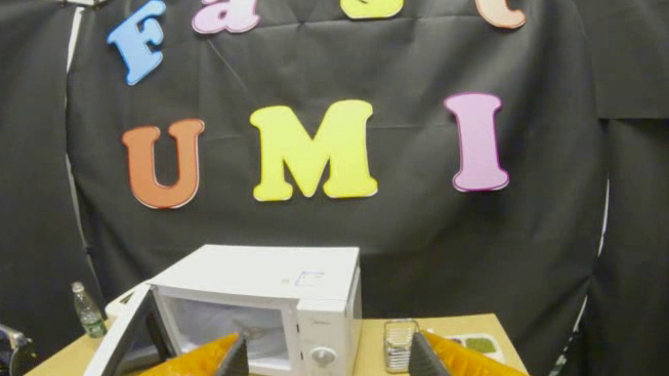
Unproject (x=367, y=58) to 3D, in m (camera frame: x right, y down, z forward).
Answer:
(0.101, -0.439, 0.910)

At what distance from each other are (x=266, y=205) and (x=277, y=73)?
0.461 meters

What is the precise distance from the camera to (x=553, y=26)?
0.743 m

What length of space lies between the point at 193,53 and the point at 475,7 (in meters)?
0.924

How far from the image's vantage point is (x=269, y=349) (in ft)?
2.129

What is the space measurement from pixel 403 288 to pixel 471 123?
0.587m

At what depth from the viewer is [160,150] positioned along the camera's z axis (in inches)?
38.91

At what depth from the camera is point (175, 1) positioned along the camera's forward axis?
921 millimetres

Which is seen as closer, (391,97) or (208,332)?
(208,332)

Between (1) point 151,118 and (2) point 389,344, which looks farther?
(1) point 151,118

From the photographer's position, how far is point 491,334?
68.8cm

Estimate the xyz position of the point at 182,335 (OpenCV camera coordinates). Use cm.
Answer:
(-34.6, 38.0, 62.3)

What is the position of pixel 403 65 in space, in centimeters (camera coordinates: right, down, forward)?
(20.4, -41.2, 89.3)

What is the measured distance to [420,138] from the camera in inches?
35.16

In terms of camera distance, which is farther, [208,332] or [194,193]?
[194,193]

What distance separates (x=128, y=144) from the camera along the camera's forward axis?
0.988 metres

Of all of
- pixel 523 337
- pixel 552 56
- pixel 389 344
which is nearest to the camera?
pixel 389 344

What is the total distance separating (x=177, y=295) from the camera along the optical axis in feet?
1.861

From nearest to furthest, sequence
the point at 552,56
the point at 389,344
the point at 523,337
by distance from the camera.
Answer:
the point at 389,344, the point at 552,56, the point at 523,337

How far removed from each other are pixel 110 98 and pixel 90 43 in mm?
357

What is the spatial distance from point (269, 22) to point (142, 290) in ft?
3.059

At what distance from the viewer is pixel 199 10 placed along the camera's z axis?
3.017ft

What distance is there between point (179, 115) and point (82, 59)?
2.106 feet
